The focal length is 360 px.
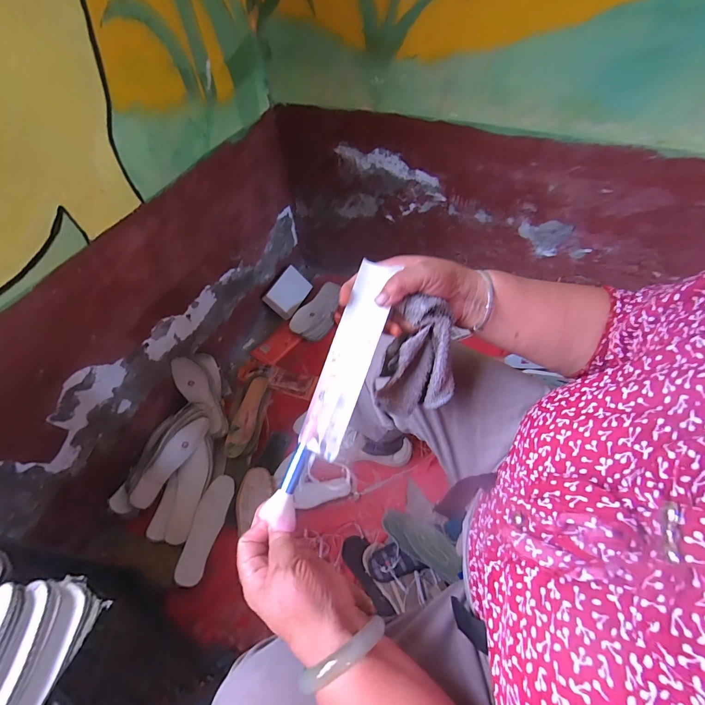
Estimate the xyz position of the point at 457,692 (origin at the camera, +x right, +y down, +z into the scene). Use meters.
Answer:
(0.092, 0.300, 0.317)

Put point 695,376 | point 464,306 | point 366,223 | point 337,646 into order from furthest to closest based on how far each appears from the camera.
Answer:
point 366,223 > point 464,306 > point 337,646 > point 695,376

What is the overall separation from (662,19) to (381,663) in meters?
0.882

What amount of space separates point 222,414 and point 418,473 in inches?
20.10

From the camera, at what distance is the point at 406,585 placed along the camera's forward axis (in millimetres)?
694

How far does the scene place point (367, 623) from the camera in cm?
28.7

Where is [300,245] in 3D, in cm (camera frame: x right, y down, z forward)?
(-18.8, -38.3, 128.4)

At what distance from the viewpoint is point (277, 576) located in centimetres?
28.2

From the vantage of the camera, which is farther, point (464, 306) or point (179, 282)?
point (179, 282)

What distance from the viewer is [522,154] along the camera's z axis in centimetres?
75.7

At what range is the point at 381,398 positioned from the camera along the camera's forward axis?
404mm

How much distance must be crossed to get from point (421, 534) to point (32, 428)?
74.0cm

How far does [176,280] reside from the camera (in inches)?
31.39

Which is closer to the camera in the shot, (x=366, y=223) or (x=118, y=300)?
(x=118, y=300)

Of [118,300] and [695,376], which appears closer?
[695,376]

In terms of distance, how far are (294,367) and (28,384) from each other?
57.3 cm

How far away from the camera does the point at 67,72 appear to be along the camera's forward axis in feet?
1.700

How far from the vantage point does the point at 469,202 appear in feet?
2.913

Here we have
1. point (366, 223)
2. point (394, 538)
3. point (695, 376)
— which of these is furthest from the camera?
point (366, 223)

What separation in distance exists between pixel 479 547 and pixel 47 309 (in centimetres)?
70.2

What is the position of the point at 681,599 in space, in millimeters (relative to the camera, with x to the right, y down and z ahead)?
(155, 117, 170)

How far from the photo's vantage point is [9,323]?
52.6 centimetres

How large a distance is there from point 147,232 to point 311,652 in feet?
2.405
